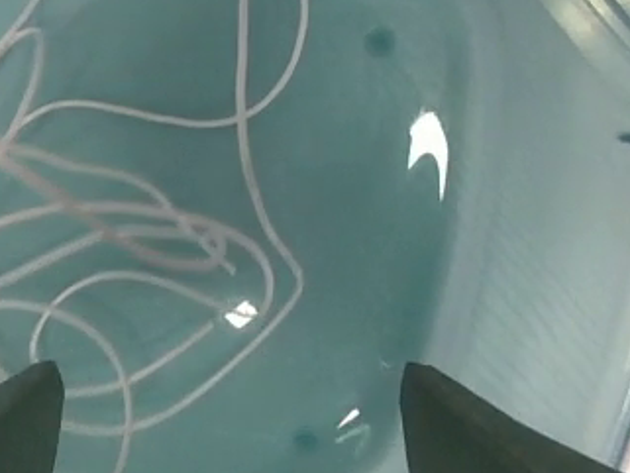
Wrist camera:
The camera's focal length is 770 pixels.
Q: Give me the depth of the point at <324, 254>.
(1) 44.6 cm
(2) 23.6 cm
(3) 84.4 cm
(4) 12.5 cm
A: 2
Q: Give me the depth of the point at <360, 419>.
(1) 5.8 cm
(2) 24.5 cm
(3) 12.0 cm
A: 2
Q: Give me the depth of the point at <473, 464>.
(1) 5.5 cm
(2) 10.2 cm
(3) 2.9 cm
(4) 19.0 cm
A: 2
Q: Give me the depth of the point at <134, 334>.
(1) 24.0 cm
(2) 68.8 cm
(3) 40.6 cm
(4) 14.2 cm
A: 1
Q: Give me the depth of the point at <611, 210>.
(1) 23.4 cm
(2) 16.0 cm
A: 1
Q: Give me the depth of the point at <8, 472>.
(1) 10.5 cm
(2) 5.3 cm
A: 1
